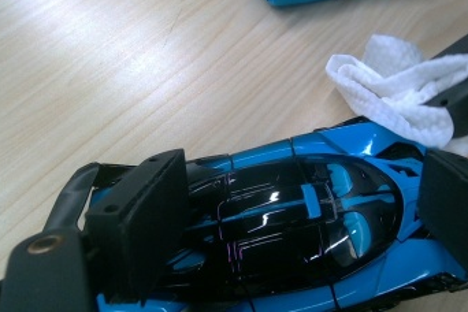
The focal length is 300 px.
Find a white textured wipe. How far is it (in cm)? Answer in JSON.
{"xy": [389, 82], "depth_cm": 12.5}
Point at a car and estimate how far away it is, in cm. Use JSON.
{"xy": [305, 240], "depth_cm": 8.8}
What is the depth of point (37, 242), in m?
0.059
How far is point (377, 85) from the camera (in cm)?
12.8
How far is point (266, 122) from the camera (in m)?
0.153
